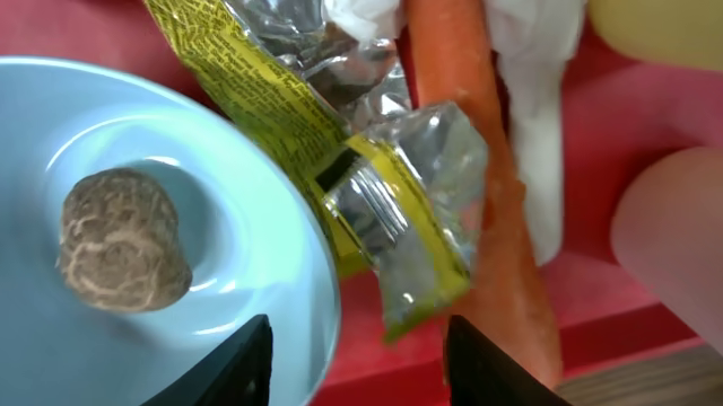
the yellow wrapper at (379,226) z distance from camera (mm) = 86
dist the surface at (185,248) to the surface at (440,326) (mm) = 108
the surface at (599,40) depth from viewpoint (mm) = 121
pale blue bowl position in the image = (236,169)
